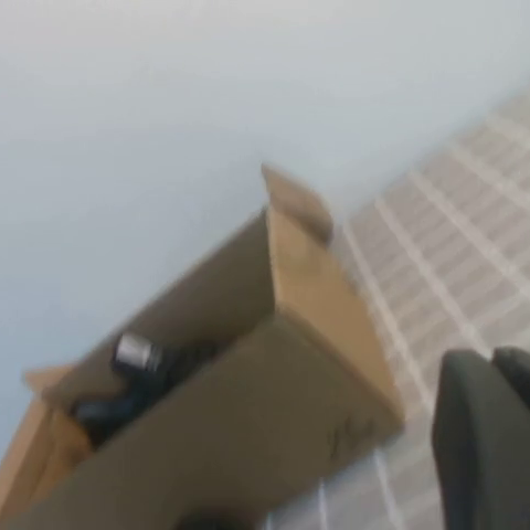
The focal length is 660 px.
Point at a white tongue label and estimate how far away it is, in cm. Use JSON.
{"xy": [133, 350], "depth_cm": 58.7}
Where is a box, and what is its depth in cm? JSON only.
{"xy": [299, 398], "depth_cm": 42.5}
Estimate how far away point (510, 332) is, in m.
0.44
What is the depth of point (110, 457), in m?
0.44
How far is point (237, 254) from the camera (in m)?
0.59
